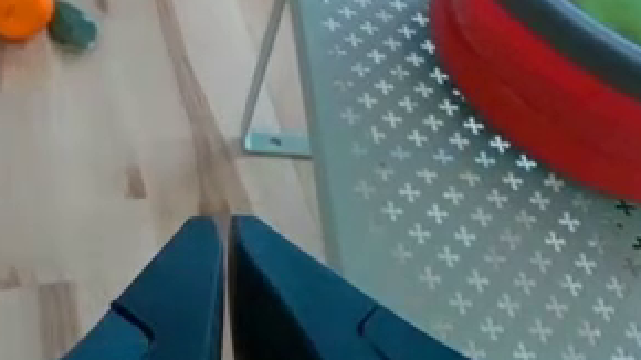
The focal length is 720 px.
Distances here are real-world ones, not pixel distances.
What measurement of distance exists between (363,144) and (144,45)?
22.9 cm

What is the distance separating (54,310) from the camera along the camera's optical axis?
1.081 feet

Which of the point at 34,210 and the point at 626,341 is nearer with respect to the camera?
the point at 626,341

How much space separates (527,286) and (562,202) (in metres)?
0.039

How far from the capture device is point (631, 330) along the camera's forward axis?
0.245 metres

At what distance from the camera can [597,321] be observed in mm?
244

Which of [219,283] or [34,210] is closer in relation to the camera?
[219,283]

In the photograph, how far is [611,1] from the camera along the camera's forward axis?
0.769 ft

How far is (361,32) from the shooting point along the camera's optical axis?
11.62 inches

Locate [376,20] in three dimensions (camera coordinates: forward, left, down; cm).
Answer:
(30.2, -2.2, -6.5)

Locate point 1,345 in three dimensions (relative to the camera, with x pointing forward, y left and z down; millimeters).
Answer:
(312, 145, 77)

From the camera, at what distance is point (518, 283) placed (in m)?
0.245

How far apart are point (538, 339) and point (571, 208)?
0.054 meters

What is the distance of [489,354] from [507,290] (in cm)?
2.4

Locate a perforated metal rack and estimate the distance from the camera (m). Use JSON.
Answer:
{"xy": [465, 270], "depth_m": 0.242}

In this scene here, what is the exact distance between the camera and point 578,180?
0.266 metres

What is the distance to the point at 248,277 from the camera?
0.089 metres

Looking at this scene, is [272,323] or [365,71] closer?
[272,323]
